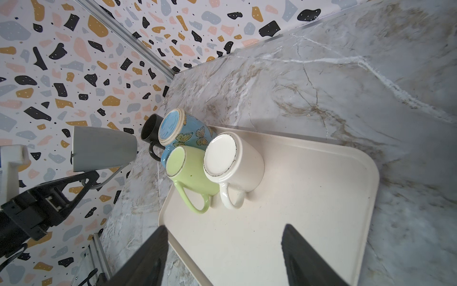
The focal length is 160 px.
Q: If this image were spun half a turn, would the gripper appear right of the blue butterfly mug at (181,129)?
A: No
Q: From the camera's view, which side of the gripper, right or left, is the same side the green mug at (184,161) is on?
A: Left
